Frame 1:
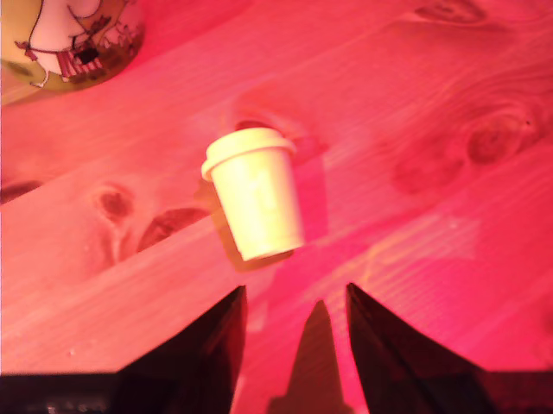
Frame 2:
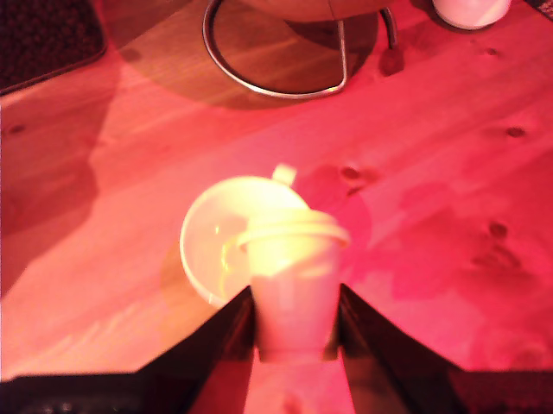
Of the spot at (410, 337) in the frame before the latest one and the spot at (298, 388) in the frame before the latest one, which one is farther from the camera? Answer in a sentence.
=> The more distant is the spot at (298, 388) in the frame before the latest one.
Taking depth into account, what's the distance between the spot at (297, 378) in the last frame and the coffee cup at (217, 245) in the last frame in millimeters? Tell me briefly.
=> Roughly 109 mm.
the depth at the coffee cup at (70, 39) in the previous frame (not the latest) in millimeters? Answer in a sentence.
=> The coffee cup at (70, 39) in the previous frame (not the latest) sits about 153 mm away.
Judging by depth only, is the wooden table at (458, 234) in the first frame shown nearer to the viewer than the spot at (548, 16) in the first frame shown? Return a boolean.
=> true
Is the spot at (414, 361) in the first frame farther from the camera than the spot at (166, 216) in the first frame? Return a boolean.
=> false
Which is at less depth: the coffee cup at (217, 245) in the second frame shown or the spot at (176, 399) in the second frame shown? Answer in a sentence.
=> It's the spot at (176, 399) in the second frame shown.
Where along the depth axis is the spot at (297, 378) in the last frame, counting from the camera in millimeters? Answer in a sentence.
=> The spot at (297, 378) in the last frame sits about 274 mm away.
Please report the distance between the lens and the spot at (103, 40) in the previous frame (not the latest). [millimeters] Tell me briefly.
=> Looks like 164 mm.
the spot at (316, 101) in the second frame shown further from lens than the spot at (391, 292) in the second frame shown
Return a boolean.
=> true
